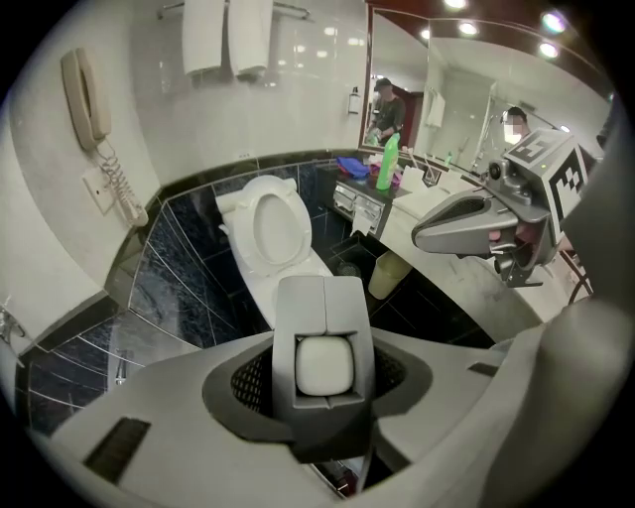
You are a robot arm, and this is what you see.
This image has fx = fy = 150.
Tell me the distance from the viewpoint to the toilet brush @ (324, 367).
approximately 7.4 cm
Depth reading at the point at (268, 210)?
approximately 62.4 cm
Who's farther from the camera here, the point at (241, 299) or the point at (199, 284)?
the point at (241, 299)
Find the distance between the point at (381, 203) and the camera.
approximately 58.7 cm
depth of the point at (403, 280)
approximately 117.2 cm
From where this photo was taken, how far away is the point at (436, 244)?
approximately 12.0 cm
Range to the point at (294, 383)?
approximately 6.6 cm
